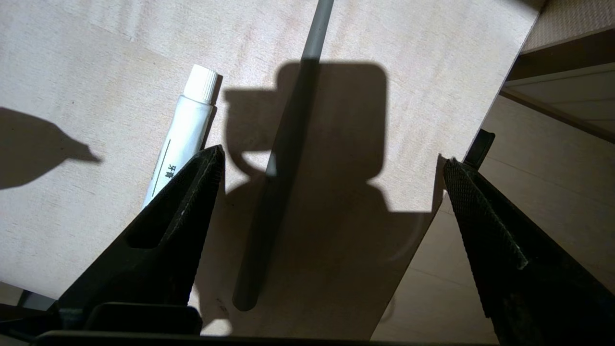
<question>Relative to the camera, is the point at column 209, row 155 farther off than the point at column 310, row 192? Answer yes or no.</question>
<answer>No</answer>
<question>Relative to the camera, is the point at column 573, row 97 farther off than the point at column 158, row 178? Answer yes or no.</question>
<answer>Yes</answer>
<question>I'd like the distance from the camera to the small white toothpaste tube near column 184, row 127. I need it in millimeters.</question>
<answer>114 millimeters</answer>
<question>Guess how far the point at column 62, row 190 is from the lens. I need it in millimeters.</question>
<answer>125 millimeters</answer>
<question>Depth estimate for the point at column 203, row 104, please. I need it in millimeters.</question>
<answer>115 millimeters</answer>
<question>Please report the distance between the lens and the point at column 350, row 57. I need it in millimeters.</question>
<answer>124 millimeters</answer>
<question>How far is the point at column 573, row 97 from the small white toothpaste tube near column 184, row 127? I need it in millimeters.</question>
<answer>926 millimeters</answer>
